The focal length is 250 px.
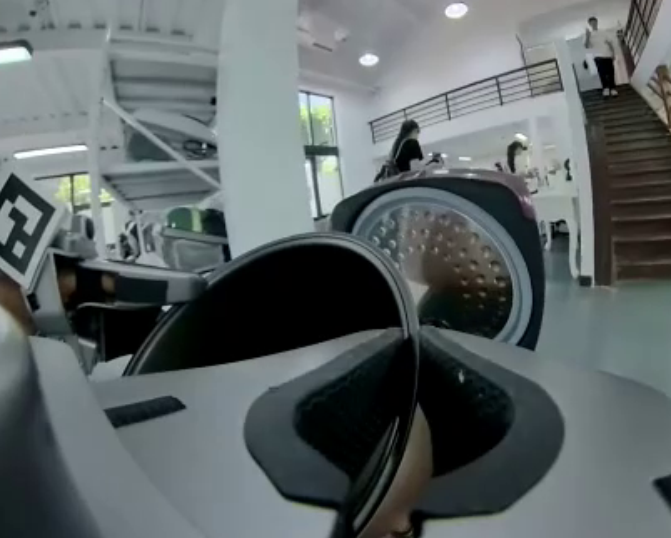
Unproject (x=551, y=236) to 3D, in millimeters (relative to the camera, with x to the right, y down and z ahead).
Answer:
(2631, -278, 2359)

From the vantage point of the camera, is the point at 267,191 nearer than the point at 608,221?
Yes

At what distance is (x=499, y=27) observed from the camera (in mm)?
2960

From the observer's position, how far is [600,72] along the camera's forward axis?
6.652 feet

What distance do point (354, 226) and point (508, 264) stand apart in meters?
0.181

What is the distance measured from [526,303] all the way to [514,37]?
644.9 cm

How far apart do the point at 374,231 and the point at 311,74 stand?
6.933m

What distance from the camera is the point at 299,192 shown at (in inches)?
34.22

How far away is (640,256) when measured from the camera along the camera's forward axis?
109.1 cm

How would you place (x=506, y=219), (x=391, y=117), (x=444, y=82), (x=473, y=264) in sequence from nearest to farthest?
(x=506, y=219), (x=473, y=264), (x=444, y=82), (x=391, y=117)

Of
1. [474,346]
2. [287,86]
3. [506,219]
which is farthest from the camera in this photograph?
[287,86]

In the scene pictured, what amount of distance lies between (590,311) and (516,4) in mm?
6171

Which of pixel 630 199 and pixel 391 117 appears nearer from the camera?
pixel 630 199

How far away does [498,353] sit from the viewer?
0.076 meters

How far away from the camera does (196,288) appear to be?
0.214 metres

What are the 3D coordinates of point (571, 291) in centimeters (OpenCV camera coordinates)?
(179.1, 29.1, 144.7)

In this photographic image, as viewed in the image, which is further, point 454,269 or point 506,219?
point 454,269

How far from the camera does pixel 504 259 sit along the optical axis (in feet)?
0.648

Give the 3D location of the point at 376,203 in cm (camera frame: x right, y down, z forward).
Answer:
(4.3, -7.2, 26.9)

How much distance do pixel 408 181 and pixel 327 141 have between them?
22.275ft

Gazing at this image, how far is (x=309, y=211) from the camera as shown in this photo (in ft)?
2.944

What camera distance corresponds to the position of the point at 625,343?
82.3cm

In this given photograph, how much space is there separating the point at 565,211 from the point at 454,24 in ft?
18.525
